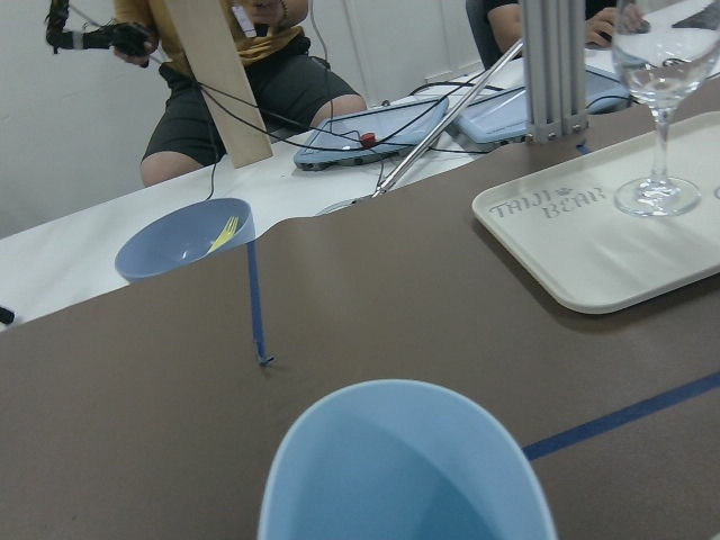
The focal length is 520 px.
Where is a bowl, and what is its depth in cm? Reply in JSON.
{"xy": [176, 241], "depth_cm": 78.8}
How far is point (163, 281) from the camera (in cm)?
61.4
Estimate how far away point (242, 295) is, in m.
0.542
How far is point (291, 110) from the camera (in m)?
1.354
